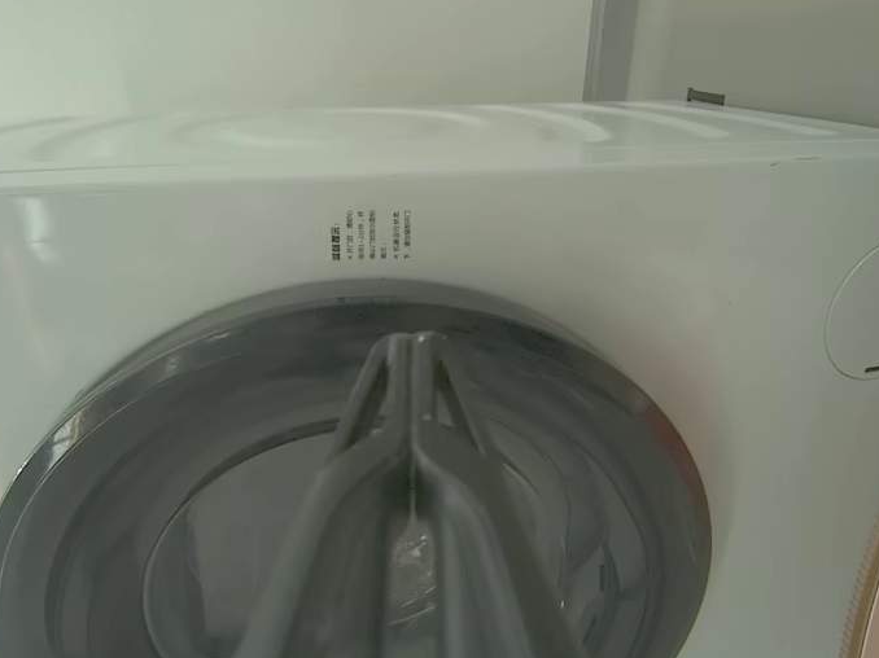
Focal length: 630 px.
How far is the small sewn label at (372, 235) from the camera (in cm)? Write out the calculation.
True size ≈ 5.0 cm
Endpoints: (328, 235), (414, 235)
Apparent size = 414 − 328 = 86 px
Depth = focal length × true size / apparent size = 630 × 5.0 / 86 = 36.6 cm
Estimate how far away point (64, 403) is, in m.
0.381
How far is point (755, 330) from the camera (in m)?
0.436
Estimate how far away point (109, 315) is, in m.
0.366
